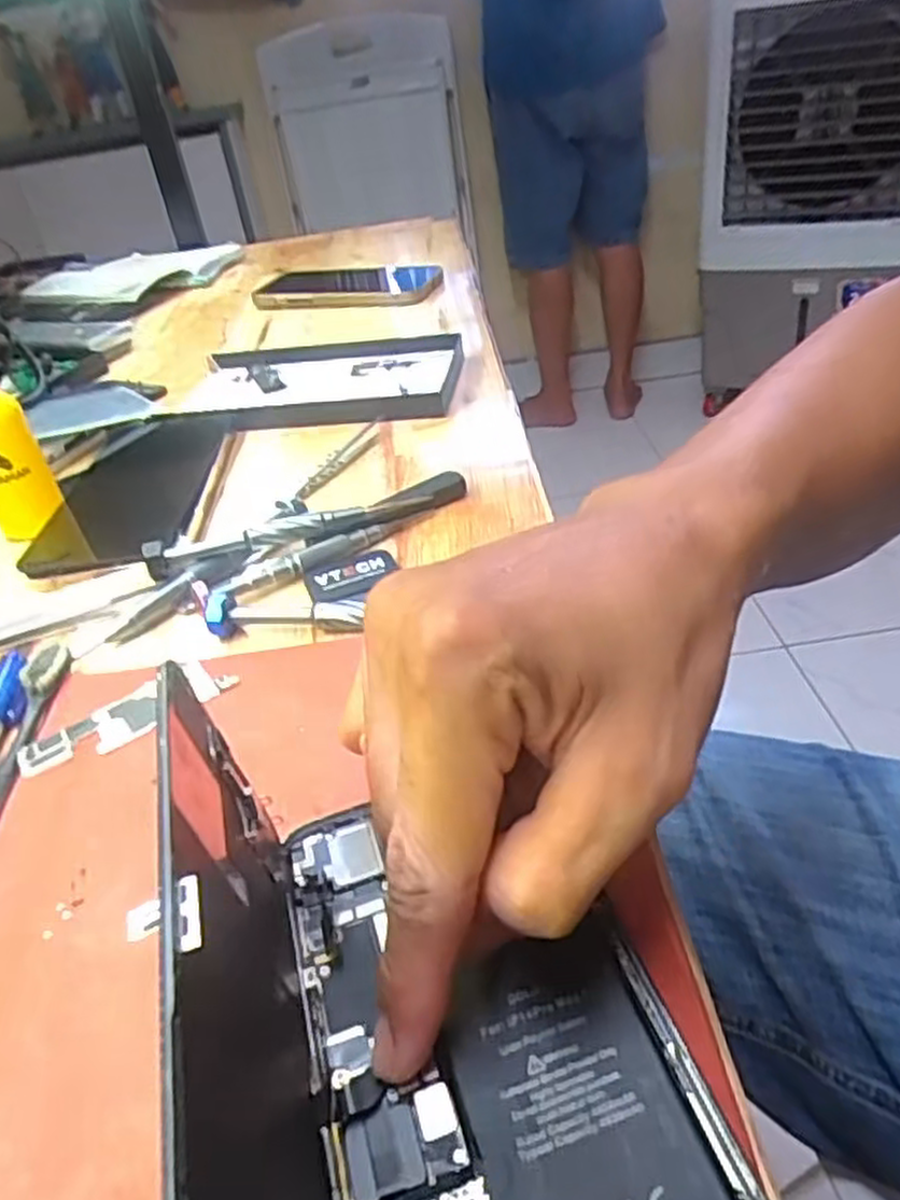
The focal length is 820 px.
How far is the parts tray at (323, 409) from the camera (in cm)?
54.0
